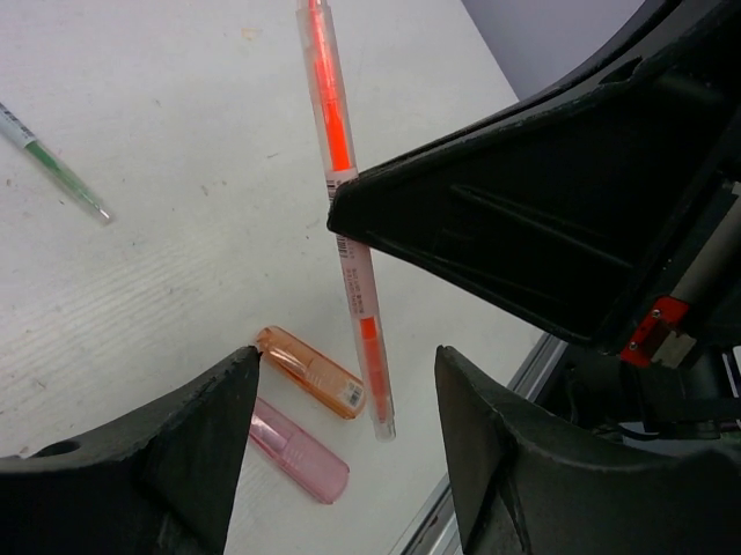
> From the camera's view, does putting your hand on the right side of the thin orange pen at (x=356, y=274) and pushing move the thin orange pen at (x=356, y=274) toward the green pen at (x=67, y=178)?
yes
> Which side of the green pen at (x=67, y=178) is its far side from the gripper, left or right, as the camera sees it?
left
